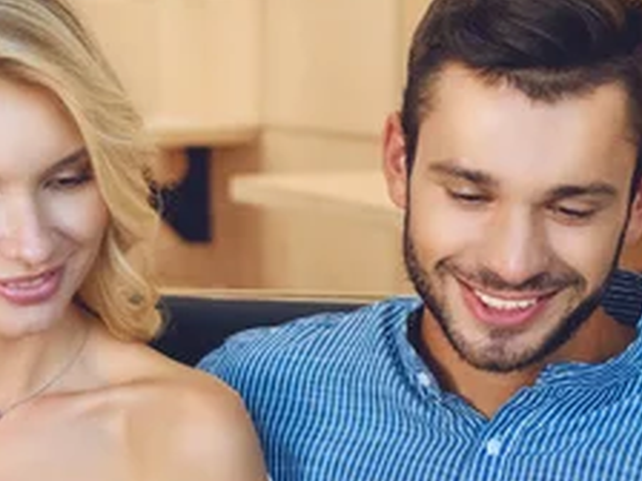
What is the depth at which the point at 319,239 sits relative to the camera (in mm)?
4314

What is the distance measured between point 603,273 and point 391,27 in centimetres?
266

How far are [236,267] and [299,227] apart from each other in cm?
51

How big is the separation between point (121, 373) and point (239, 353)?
0.10 meters

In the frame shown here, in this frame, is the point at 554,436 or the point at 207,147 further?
the point at 207,147

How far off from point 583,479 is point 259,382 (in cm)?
28

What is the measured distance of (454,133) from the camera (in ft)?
4.60

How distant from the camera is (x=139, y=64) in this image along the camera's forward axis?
5.20m

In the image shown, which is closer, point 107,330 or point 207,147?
point 107,330

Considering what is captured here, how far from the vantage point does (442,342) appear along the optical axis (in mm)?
1546

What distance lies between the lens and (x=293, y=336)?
1608 millimetres

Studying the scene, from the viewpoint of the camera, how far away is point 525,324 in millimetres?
1392

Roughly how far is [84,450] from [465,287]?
32 cm

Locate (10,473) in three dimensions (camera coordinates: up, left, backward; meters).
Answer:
(-0.17, 0.23, -1.54)

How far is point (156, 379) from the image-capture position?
5.05 ft

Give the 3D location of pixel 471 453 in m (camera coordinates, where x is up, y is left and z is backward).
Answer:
(-0.15, -0.10, -1.46)

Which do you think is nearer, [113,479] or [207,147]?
[113,479]

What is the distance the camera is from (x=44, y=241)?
57.3 inches

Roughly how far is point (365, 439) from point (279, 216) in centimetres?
310

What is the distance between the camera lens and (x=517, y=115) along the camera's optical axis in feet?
4.52

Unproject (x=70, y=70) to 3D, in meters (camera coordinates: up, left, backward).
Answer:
(0.12, 0.18, -1.49)
